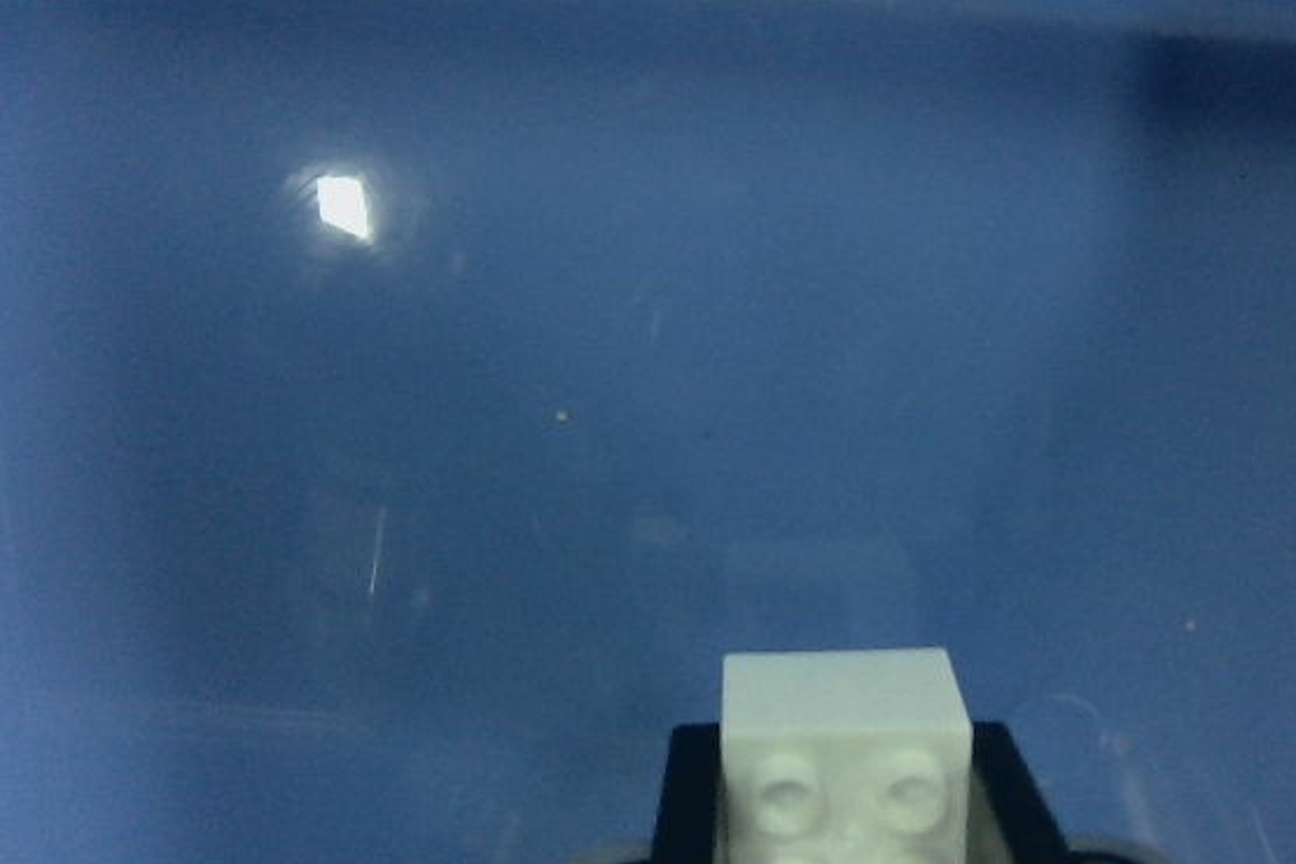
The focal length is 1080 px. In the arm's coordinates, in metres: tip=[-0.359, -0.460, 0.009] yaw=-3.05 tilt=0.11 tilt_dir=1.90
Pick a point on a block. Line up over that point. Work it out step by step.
Block: at (844, 743)
Going straight down, the gripper lands at: (837, 791)
Offset right in the image ≈ -0.001 m
Offset up in the image ≈ 0.019 m
Image right, in the arm's axes = (cos(yaw), sin(yaw)) = (cos(-3.05), sin(-3.05)) = (-0.996, -0.091)
Image up, in the arm's axes = (-sin(yaw), cos(yaw)) = (0.091, -0.996)
Move = offset right × image right + offset up × image up = -0.001 × (-0.996, -0.091) + 0.019 × (0.091, -0.996) = (0.003, -0.019) m
Goal = tip + move = (-0.359, -0.460) + (0.003, -0.019) = (-0.356, -0.479) m
Distance to move = √(0.003² + (-0.019)²) = 0.019 m
Lined up before the move (within 0.02 m)? 0.019 < 0.02, so yes
